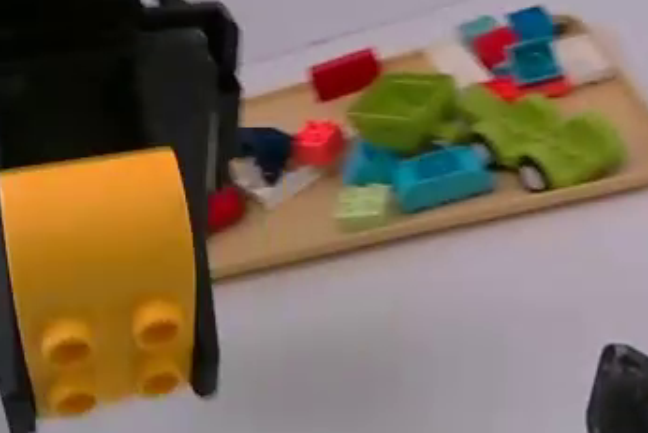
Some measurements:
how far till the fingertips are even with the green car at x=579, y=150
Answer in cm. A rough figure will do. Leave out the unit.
33

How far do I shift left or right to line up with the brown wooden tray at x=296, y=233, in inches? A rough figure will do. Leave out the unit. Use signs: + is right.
1

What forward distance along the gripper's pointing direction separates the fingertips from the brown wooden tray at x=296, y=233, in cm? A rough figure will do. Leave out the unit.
36

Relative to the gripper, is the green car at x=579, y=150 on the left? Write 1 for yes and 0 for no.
0

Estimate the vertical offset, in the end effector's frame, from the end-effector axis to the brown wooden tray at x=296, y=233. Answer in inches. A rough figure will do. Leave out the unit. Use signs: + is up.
-9

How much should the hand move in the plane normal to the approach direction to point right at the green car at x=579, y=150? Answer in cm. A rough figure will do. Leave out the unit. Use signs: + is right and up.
[20, -14]

